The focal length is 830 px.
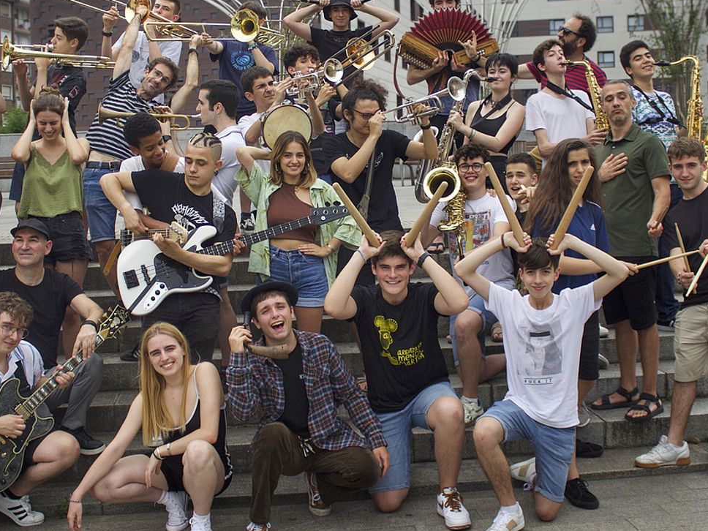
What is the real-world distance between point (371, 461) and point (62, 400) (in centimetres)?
194

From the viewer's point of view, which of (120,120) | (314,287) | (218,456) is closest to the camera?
(218,456)

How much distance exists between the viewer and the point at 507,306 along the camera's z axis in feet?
14.8

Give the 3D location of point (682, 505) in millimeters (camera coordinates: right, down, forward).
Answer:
(1774, 1296, 4434)

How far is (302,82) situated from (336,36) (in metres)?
0.97

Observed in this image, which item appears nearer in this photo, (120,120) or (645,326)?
(645,326)

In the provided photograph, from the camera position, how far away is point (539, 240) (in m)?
4.45

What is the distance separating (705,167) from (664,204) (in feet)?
1.90

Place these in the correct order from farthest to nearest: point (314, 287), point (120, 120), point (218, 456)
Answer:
point (120, 120) > point (314, 287) > point (218, 456)

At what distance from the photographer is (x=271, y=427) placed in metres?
4.37

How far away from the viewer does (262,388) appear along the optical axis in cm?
451

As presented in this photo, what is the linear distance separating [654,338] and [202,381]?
2814mm

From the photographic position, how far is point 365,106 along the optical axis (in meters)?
5.66

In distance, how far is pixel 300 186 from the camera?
17.8ft

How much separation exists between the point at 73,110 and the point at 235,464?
3.56 metres

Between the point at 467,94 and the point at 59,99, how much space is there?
3388mm

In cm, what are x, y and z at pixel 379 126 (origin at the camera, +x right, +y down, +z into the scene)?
(17, -93, 552)

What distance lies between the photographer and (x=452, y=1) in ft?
23.8

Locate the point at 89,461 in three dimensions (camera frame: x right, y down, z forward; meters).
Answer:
(-1.59, 1.18, 5.06)

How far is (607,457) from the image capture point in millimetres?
5064

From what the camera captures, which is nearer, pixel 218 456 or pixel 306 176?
pixel 218 456

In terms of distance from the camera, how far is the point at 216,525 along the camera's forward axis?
457 centimetres
